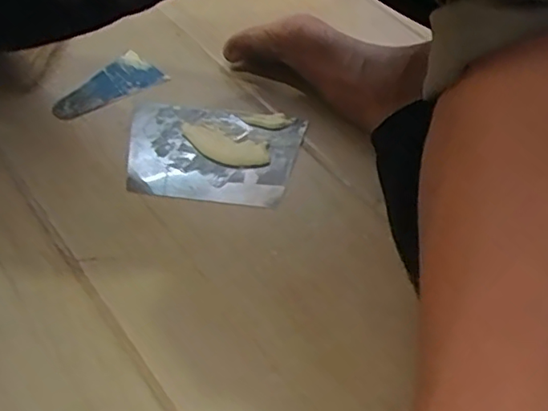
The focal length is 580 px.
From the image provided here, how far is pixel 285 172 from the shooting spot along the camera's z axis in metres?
0.448

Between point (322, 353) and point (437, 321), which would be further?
point (322, 353)

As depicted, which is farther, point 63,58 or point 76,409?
point 63,58

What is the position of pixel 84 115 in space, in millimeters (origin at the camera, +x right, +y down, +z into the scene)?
(-151, -72, 459)

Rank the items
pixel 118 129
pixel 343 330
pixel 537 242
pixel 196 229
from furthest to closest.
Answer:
pixel 118 129 > pixel 196 229 > pixel 343 330 > pixel 537 242

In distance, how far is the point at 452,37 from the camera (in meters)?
0.246

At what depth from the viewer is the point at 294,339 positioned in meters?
0.361

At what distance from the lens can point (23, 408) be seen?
31.8 cm

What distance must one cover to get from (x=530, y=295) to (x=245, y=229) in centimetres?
23.1

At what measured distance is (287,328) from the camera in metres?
0.365

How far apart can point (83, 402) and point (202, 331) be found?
0.260 feet

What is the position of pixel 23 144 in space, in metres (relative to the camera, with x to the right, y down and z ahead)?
(-0.188, -0.046, 0.433)

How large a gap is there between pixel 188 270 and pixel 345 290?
10.6cm

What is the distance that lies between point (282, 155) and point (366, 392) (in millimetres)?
195

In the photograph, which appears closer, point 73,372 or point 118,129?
point 73,372

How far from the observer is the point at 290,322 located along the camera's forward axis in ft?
1.209

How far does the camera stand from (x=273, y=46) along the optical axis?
500mm

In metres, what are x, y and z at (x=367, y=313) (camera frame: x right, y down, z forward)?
(0.060, 0.070, 0.374)

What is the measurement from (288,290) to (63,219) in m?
0.163

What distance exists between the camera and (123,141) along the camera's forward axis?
17.85 inches

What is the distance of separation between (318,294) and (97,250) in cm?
15.1

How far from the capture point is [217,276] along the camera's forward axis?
385 millimetres

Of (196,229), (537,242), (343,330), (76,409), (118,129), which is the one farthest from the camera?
(118,129)
